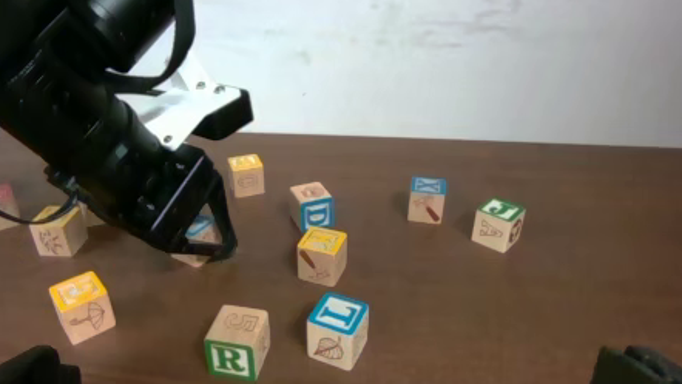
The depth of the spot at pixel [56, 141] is 252 mm.
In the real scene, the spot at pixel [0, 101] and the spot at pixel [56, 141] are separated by 33 mm, point to point.
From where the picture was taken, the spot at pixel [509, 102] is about 607 mm away.
